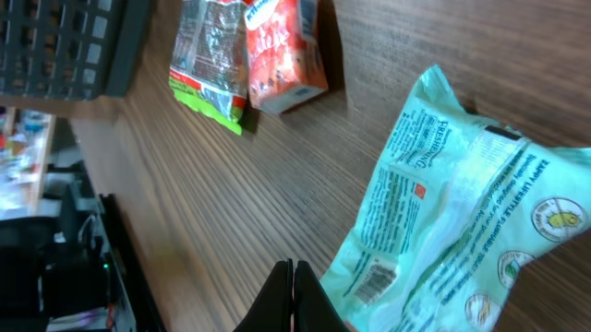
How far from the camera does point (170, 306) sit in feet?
1.050

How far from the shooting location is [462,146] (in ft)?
0.343

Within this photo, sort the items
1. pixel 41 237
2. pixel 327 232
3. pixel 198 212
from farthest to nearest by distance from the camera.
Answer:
pixel 41 237, pixel 198 212, pixel 327 232

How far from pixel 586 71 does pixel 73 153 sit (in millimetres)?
2508

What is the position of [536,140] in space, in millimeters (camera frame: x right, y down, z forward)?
(97, -10, 118)

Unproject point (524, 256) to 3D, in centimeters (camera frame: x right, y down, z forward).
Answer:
(7.1, 2.8, 9.1)

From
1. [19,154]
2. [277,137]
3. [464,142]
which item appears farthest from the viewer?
[19,154]

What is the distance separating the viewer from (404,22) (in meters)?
0.158

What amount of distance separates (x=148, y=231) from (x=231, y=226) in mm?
178

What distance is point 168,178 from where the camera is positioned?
33.8cm

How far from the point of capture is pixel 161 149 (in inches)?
14.03

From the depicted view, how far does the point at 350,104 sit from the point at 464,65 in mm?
61

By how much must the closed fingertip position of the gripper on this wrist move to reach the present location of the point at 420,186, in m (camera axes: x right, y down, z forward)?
(0.051, -0.026, 0.024)

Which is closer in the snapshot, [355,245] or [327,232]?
[355,245]

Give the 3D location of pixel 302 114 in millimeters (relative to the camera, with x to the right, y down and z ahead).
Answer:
(7, -34, 204)

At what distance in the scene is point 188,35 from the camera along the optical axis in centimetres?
26.6

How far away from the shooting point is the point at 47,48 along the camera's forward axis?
0.362 meters

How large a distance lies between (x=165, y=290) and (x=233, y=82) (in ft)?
0.807

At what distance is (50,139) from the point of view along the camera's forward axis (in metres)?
1.578

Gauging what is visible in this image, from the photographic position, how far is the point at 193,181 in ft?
0.985

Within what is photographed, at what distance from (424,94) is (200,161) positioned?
0.732ft

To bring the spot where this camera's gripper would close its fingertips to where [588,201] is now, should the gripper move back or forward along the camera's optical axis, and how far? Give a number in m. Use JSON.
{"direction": "back", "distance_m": 0.017}

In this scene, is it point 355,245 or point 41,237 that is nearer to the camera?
point 355,245

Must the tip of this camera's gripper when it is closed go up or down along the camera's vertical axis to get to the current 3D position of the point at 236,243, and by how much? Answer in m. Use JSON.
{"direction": "down", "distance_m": 0.030}

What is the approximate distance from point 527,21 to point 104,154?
0.577 metres

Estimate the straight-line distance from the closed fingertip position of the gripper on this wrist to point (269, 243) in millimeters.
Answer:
128

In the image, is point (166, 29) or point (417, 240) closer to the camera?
point (417, 240)
